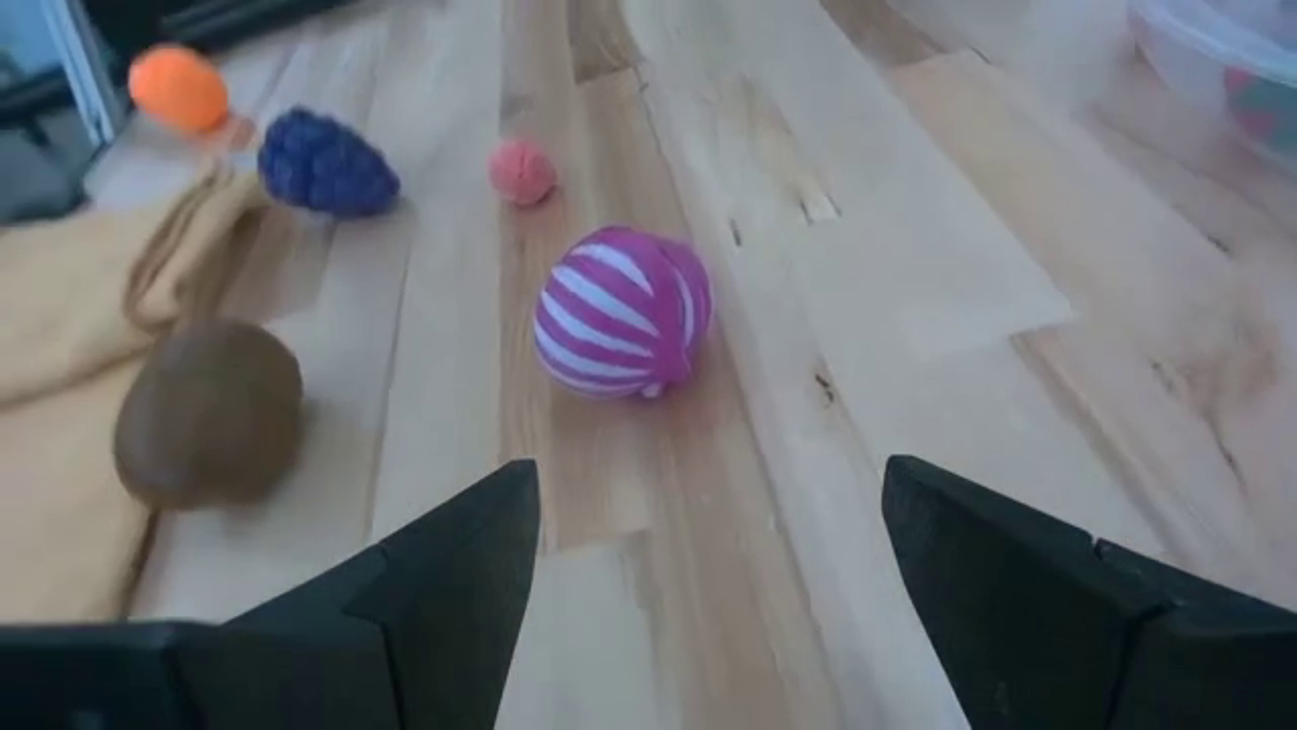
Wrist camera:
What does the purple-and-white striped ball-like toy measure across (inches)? Best guess: 1.8 in.
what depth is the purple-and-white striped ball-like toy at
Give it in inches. That's 6.9 in.
